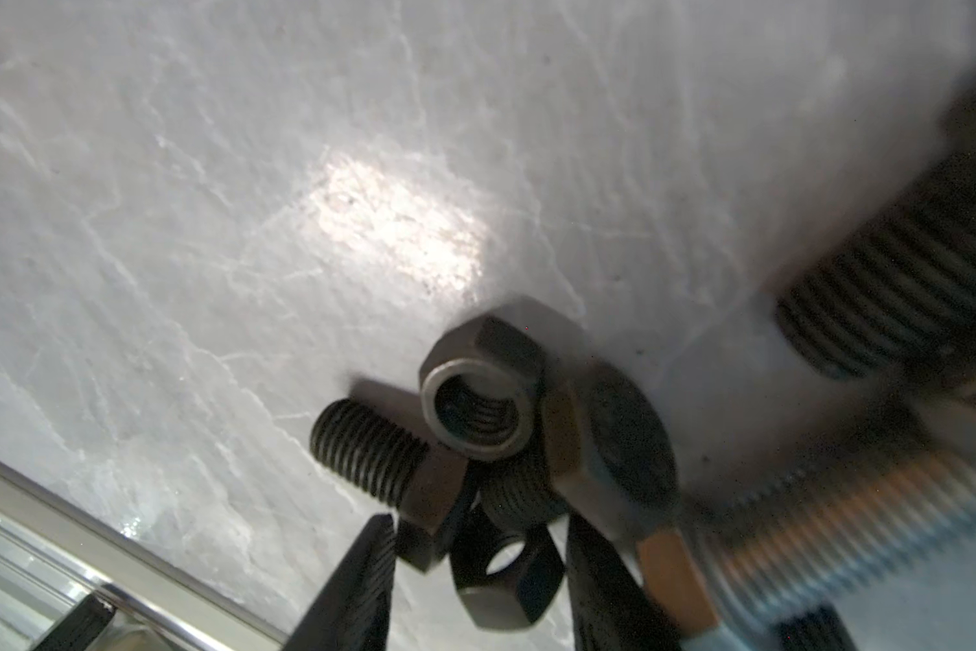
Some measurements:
Suppose the camera were aimed squarely at the silver screw @ column 849, row 530. Which way, left or right, should it pan to center the black nut @ column 505, row 584?

Left

If a vertical line is drawn on the image halfway between the silver screw @ column 849, row 530 and the black nut @ column 505, row 584, is the silver screw @ column 849, row 530 to its left or right?

Right

